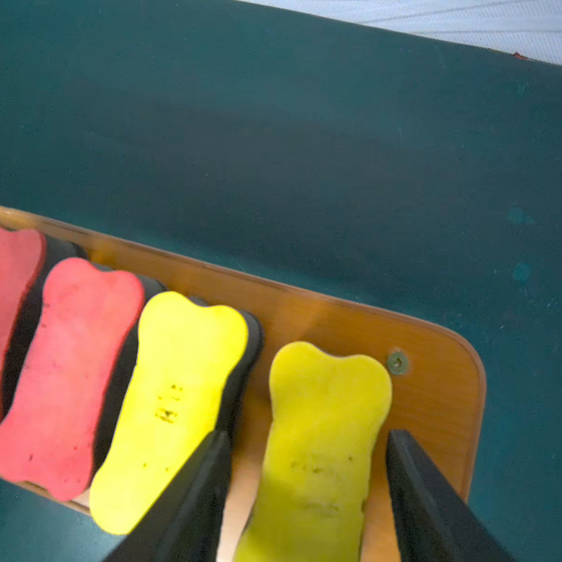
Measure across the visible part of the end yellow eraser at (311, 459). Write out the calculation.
Physical size ≈ 3.0 cm
Endpoints: (265, 451), (370, 471)
Size in the image = sqrt((370 - 265)^2 + (471 - 451)^2) = 107 px
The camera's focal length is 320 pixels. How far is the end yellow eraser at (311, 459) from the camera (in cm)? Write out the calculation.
Depth = focal length * physical size / size in the image = 320 * 3.0 / 107 = 9.0 cm
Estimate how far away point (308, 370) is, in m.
0.097
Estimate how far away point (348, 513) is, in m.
0.087
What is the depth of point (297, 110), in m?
0.303
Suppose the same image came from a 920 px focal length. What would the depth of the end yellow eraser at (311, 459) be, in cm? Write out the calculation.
Depth = focal length * physical size / size in the image = 920 * 3.0 / 107 = 25.8 cm
